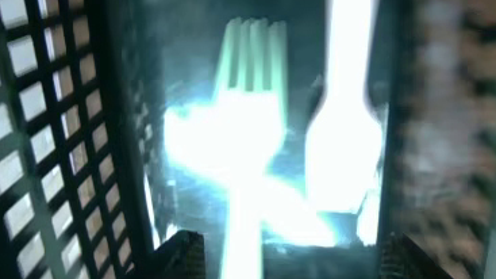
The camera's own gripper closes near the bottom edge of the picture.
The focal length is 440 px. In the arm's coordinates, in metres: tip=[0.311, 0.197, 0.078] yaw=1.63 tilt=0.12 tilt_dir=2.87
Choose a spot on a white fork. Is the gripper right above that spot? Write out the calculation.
White fork: at (250, 71)
Going straight down, the gripper lands at: (283, 130)
Gap right in the image ≈ -0.011 m
Gap up in the image ≈ 0.026 m
Image right, in the arm's axes = (cos(yaw), sin(yaw)) = (cos(1.63), sin(1.63)) = (-0.059, 0.998)
Image up, in the arm's axes = (-sin(yaw), cos(yaw)) = (-0.998, -0.059)
Move = gap right · image right + gap up · image up = -0.011 · (-0.059, 0.998) + 0.026 · (-0.998, -0.059) = (-0.025, -0.013) m
Target = tip + move = (0.311, 0.197) + (-0.025, -0.013) = (0.286, 0.184) m
Distance to move = √((-0.025)² + (-0.013)²) = 0.028 m
Lined up (within 0.02 m)? 0.028 ≥ 0.02, so no
